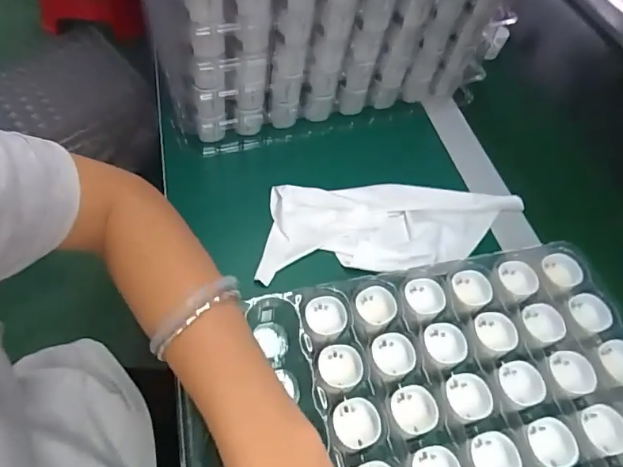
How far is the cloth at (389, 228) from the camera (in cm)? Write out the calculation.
Edges: (270, 215), (523, 210)
Physical span ≈ 23.3 cm
Apparent span = sqrt((523 - 270)^2 + (215 - 210)^2) = 253 px
Focal length ≈ 470 px
Depth = focal length * physical span / apparent span = 470 * 23.3 / 253 = 43.3 cm
